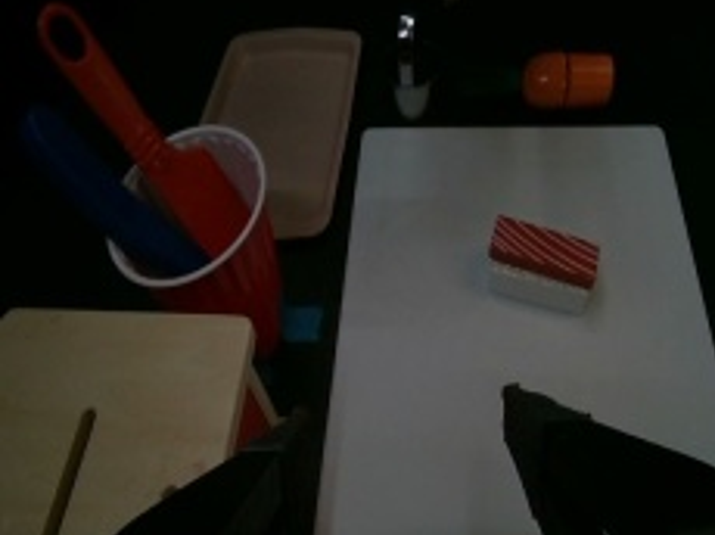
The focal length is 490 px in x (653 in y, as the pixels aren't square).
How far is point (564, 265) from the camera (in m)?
0.313
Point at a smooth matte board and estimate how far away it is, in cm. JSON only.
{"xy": [467, 471], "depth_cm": 29.8}
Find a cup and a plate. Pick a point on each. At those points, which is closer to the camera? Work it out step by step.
Cup: at (247, 287), depth: about 28.0 cm
Plate: at (278, 88), depth: about 45.1 cm
Comparison: 28.0 < 45.1
Closer: cup
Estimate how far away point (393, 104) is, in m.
0.428
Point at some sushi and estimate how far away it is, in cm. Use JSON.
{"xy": [545, 262], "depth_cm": 31.5}
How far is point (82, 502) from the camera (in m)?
0.203
